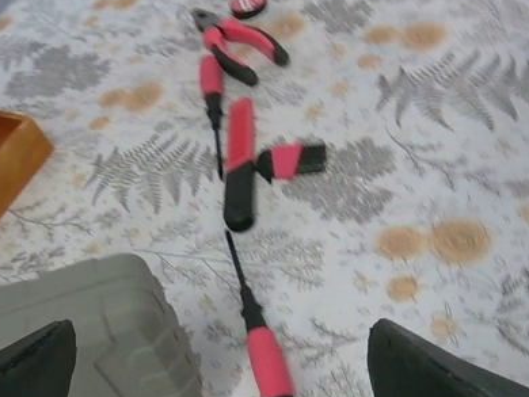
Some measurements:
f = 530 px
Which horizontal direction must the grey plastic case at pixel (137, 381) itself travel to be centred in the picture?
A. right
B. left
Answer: A
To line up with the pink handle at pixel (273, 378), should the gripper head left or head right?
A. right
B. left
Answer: A
